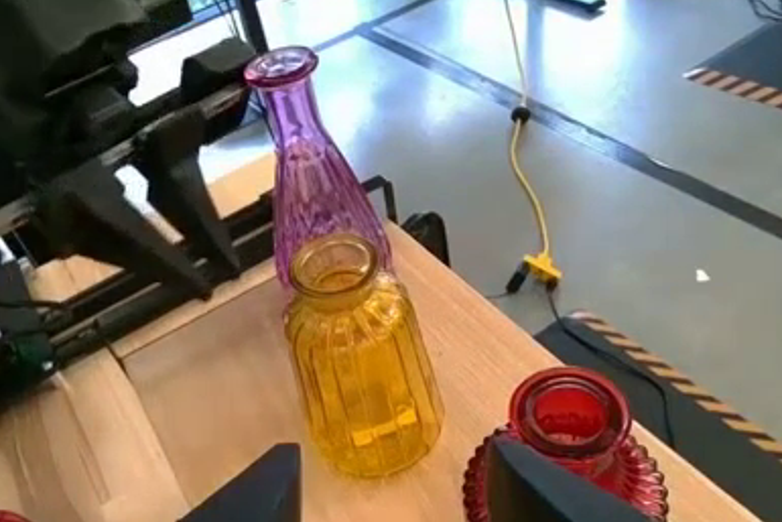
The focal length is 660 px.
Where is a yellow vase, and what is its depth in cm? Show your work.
Position in the image: (368, 388)
Edges: (294, 371), (420, 339)
Size in pixels = √((420 - 294)² + (371 - 339)²) = 130 px
Physical size ≈ 5.4 cm
Distance from the camera = focal length · physical size / size in pixels = 660 · 5.4 / 130 = 27.4 cm
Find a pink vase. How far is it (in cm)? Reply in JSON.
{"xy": [317, 200], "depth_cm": 33.9}
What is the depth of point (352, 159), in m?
2.365
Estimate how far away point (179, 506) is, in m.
0.503
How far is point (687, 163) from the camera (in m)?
1.978
